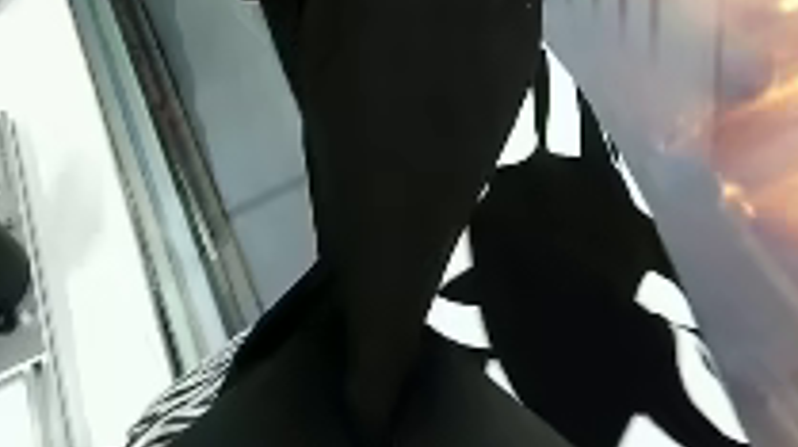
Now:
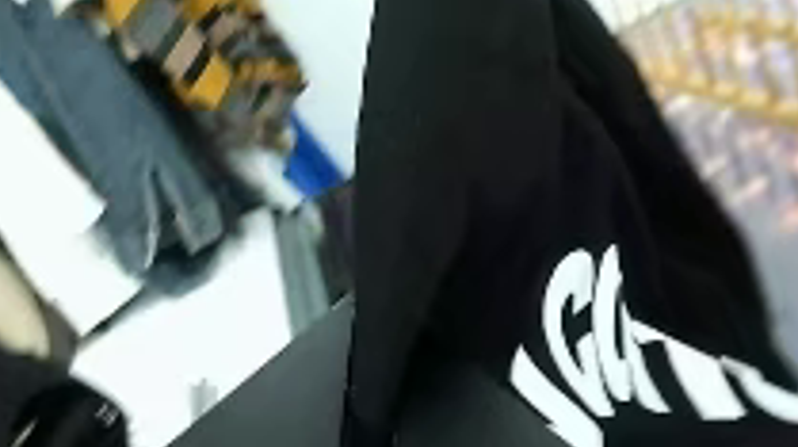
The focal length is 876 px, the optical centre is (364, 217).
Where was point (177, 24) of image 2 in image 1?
out of view
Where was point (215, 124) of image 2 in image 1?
out of view
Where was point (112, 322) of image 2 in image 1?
out of view
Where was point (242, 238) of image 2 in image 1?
out of view
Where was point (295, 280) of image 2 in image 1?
[89, 26]
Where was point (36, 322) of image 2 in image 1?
out of view
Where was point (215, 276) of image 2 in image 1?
out of view
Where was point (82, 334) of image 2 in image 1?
out of view
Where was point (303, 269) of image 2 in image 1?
[96, 14]
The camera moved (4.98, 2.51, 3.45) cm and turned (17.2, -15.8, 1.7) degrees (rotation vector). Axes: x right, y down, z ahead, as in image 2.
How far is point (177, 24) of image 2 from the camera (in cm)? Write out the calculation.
Same point in image 1: out of view, so can't triangulate
Depth by eye ≈ 92.8 cm
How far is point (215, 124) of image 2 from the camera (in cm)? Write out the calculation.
Same point in image 1: out of view, so can't triangulate
Depth by eye ≈ 98.8 cm
